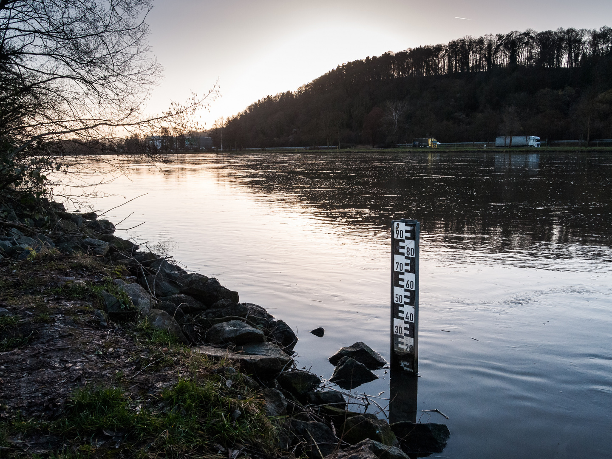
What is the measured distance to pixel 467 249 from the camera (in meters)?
11.0

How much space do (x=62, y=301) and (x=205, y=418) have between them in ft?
9.55

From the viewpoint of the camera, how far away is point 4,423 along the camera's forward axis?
9.76ft

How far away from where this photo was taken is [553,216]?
15.3m

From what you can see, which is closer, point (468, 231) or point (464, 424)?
point (464, 424)

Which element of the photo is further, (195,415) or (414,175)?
(414,175)

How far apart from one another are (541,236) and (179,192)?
21205mm

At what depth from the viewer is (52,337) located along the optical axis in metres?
4.27

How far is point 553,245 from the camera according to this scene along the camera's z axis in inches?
440

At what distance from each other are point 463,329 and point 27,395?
537 centimetres

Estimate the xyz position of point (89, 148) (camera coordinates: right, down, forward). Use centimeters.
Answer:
(-372, -140, 757)

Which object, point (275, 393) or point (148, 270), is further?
point (148, 270)

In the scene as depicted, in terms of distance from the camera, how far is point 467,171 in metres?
35.8

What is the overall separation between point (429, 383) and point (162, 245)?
9403 mm

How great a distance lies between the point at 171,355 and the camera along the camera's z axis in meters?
4.30

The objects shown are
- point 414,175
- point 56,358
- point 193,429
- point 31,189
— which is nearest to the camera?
point 193,429

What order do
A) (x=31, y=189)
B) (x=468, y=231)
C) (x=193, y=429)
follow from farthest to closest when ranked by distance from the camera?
(x=468, y=231) > (x=31, y=189) > (x=193, y=429)

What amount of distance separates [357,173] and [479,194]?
16.3 meters

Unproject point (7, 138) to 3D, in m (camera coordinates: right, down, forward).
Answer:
(-4.80, -1.46, 7.08)

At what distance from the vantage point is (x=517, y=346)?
229 inches

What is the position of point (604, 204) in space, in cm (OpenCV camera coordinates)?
(1179, -98, 1733)

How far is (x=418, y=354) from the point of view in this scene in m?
5.72

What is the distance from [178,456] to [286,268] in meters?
6.95
